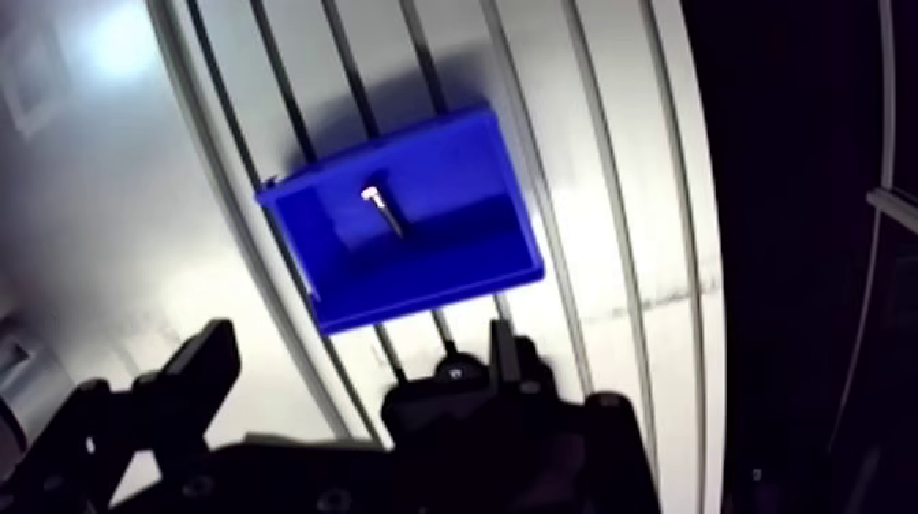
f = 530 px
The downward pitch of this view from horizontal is 66°.
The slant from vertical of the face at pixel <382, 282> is 8°.
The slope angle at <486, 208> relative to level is 5°.
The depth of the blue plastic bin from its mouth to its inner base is 0.070 m.
